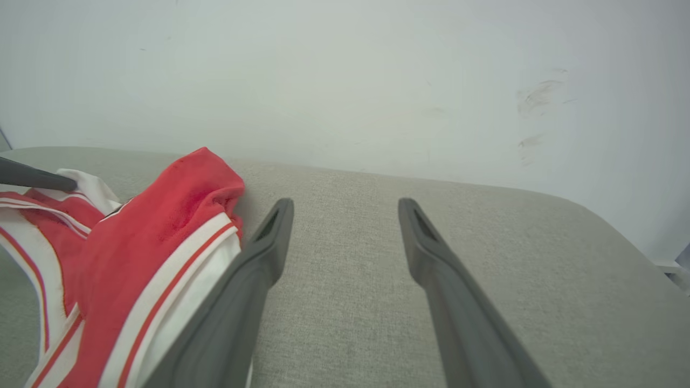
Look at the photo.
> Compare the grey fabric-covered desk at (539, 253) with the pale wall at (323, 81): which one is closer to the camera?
grey fabric-covered desk
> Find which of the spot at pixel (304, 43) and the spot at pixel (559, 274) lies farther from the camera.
spot at pixel (304, 43)
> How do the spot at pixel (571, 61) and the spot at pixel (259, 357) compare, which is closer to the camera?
spot at pixel (259, 357)
